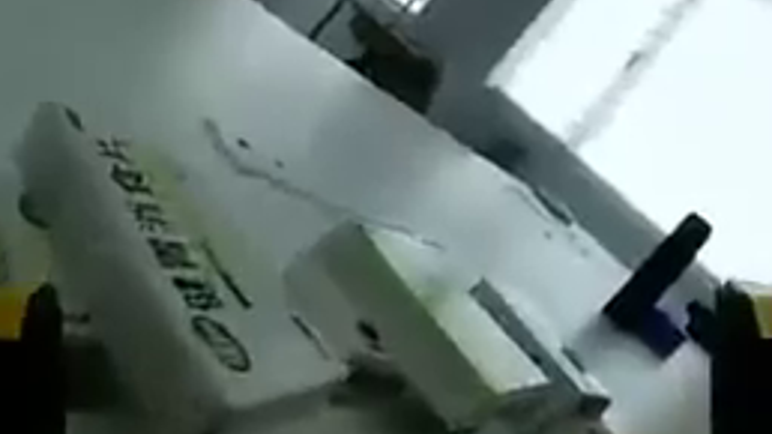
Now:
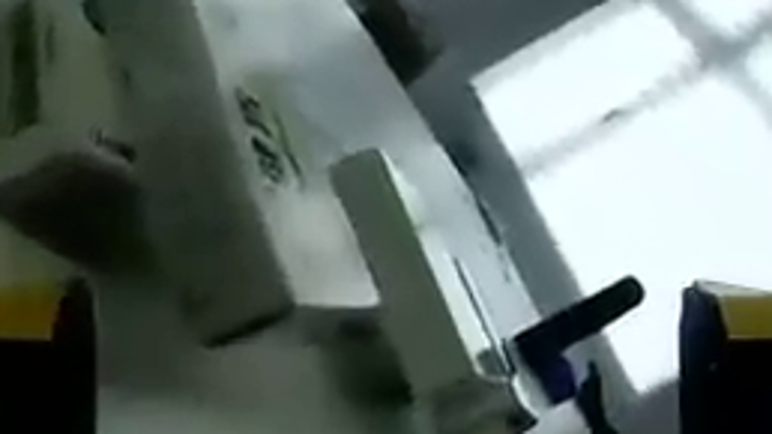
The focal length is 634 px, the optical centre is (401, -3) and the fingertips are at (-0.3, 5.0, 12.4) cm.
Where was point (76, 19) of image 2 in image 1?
[19, 219]
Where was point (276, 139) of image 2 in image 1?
[209, 272]
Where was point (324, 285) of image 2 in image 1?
[280, 383]
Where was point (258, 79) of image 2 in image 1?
[229, 187]
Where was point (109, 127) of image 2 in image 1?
[68, 303]
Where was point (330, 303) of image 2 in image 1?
[299, 391]
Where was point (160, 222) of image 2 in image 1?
[124, 367]
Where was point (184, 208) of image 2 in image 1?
[138, 349]
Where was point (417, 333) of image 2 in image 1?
[439, 377]
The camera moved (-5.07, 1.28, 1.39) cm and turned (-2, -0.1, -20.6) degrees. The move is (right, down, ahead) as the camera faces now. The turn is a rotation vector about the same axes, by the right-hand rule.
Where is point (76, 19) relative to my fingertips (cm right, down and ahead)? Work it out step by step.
In image 1: (19, 219)
Lens distortion: too large to triangulate
Depth ~ 15.2 cm
Right of the camera ~ -8.6 cm
Down from the camera ~ 0.6 cm
From the fingertips = (right, down, depth) - fingertips = (-8.6, 0.6, 15.2) - (-0.3, 5.0, 12.4) = (-8.3, -4.4, 2.8) cm
Between the fingers? no
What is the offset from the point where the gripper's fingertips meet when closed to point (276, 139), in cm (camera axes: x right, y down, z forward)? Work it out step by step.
In image 1: (209, 272)
Lens distortion: too large to triangulate
Depth ~ 17.0 cm
Right of the camera = (x - centre x) * depth / focal length = (276 - 401) * 17.0 / 634 = -3.4 cm
Down from the camera = (y - centre y) * depth / focal length = (139 - (-3)) * 17.0 / 634 = 3.8 cm
From the fingertips = (right, down, depth) - fingertips = (-3.4, 3.8, 17.0) - (-0.3, 5.0, 12.4) = (-3.1, -1.2, 4.6) cm
Between the fingers? no
